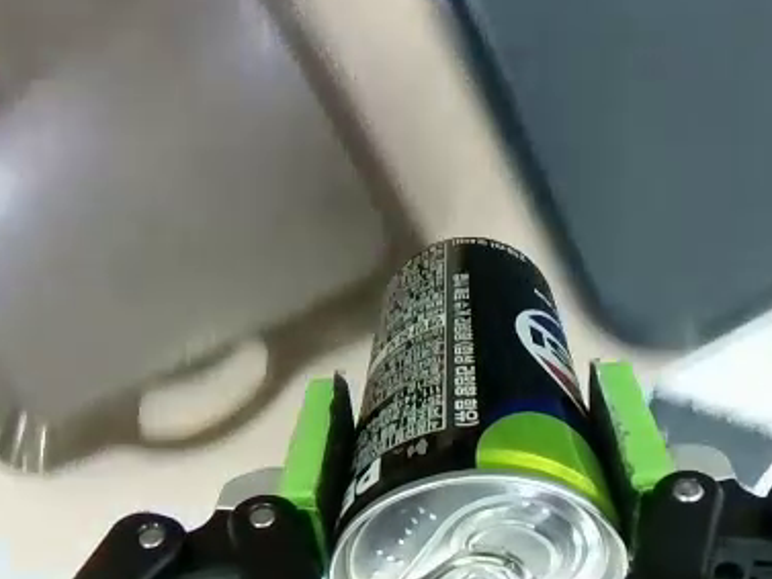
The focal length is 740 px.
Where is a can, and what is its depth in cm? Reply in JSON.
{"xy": [480, 541], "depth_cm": 10.3}
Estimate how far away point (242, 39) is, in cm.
30.9
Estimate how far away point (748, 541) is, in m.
0.09
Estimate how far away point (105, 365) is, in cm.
36.4
